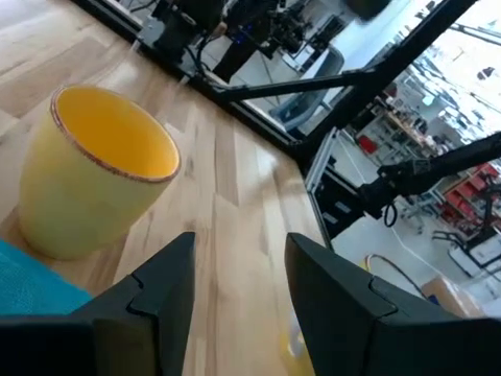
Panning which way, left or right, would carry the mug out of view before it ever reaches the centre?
right
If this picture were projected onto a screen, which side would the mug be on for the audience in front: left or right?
left
